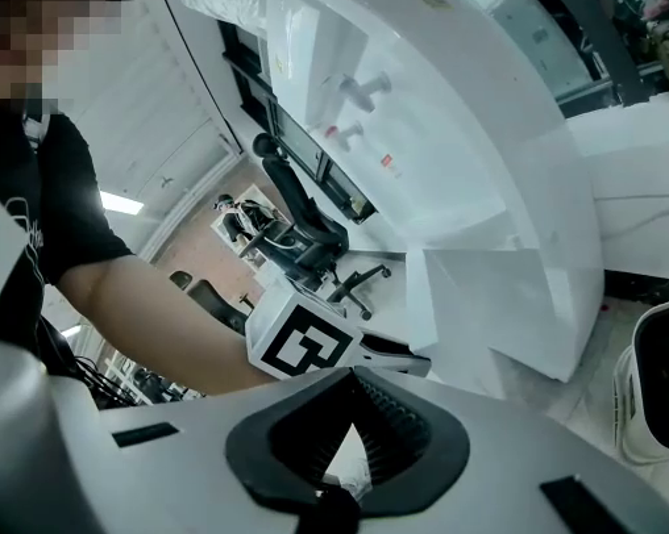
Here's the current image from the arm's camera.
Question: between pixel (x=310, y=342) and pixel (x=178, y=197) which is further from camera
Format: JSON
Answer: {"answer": "pixel (x=178, y=197)"}

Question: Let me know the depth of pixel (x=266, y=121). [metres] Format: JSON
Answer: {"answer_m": 2.19}

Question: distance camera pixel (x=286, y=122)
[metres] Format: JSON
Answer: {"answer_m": 1.84}

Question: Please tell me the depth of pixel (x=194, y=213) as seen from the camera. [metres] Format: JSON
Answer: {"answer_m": 3.10}

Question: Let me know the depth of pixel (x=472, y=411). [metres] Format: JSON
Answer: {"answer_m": 0.05}

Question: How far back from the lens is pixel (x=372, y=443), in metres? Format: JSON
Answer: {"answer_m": 0.08}

